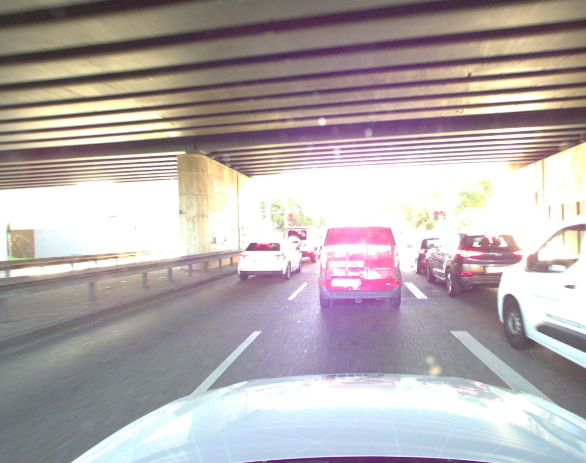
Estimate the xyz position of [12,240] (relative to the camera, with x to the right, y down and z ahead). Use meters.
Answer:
(-22.51, 0.73, 33.88)

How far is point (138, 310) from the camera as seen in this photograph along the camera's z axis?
8.25 m

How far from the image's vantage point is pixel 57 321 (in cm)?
672

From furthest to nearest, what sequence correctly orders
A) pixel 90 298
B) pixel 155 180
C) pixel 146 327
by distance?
pixel 155 180, pixel 90 298, pixel 146 327

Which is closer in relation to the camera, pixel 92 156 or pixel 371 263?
pixel 371 263

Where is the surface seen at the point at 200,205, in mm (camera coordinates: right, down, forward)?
(-3622, -1067, 15659)

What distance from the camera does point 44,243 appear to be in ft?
112

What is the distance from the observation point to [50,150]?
1888 centimetres

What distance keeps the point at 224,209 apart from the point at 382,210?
211 ft

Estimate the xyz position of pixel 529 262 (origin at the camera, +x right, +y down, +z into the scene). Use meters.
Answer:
(2.79, 0.36, 3.87)

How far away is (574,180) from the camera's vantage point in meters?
12.6

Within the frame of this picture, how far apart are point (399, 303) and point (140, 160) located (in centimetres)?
1516

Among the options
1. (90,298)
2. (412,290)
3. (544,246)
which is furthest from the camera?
(412,290)

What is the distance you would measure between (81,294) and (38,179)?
716 inches

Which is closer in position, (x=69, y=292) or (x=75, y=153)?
(x=69, y=292)

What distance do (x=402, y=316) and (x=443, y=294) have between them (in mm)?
2833

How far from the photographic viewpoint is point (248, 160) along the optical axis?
62.1 feet

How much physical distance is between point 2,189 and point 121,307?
2757 centimetres

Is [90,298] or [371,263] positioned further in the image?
[90,298]

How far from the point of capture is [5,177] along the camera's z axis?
933 inches

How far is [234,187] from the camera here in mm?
19229

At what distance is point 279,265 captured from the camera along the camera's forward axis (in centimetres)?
1233

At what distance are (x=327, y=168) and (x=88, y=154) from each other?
1139 cm
